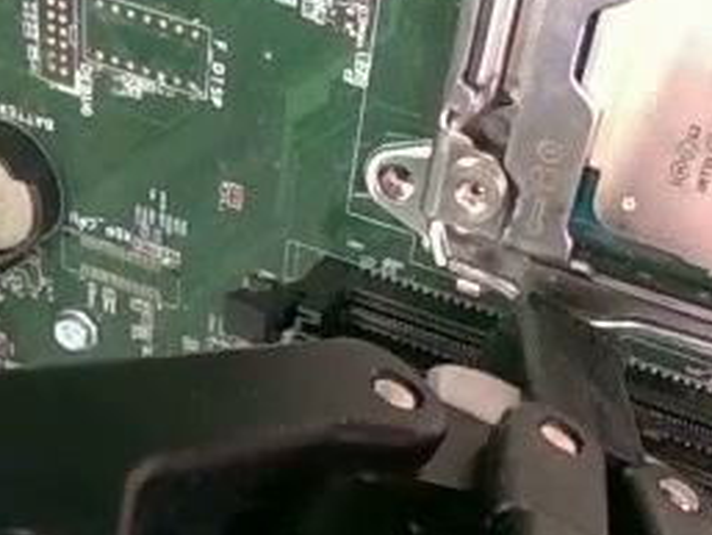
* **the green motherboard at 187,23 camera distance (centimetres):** 16.3
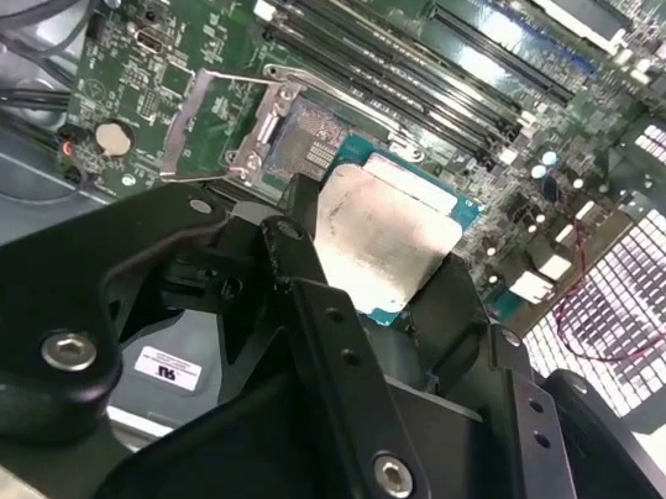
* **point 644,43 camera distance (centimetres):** 25.1
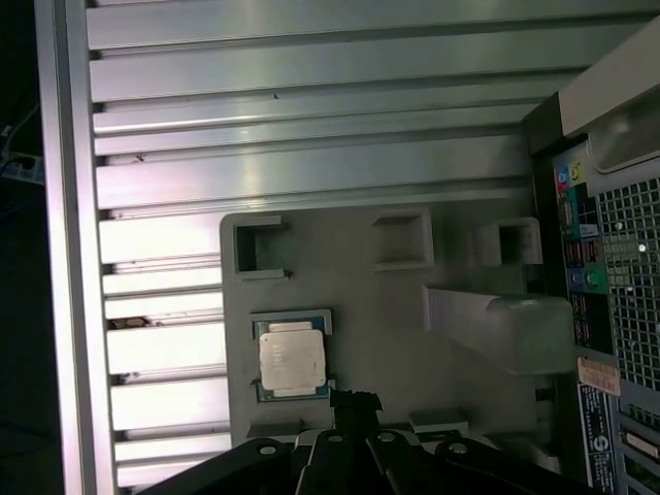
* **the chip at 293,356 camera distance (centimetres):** 27.3
